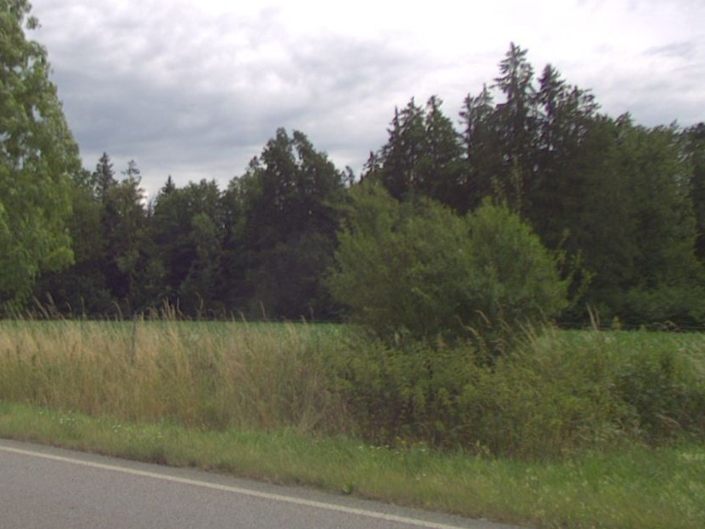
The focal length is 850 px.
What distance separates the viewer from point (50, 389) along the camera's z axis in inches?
469

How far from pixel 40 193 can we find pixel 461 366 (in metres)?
11.0

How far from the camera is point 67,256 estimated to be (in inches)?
743

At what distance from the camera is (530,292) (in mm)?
10844

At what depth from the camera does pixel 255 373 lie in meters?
12.0

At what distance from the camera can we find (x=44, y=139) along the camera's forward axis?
17.1 meters

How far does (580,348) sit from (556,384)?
1364 mm

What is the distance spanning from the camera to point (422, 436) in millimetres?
9704

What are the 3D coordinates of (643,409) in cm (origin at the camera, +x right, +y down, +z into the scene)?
(312, 157, 1037)

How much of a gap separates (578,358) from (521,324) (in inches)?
32.5

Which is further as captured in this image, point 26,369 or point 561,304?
point 26,369

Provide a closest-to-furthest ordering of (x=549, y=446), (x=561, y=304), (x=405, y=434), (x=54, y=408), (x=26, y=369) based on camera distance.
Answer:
1. (x=549, y=446)
2. (x=405, y=434)
3. (x=561, y=304)
4. (x=54, y=408)
5. (x=26, y=369)

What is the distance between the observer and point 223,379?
39.9 ft

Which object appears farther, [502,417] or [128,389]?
[128,389]

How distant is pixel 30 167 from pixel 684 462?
16.9 meters

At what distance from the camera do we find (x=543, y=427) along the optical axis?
852cm

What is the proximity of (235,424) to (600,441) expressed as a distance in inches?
154

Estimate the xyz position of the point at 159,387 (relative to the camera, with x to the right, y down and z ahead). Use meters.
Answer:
(-2.52, 1.57, 10.92)

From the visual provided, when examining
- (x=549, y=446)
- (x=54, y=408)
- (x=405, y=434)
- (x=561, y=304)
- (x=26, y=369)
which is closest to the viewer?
(x=549, y=446)

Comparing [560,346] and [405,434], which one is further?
[560,346]

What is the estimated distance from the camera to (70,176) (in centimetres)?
1862

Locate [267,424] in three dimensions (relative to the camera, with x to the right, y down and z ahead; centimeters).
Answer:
(-97, 179, 980)

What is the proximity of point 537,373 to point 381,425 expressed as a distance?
74.8 inches
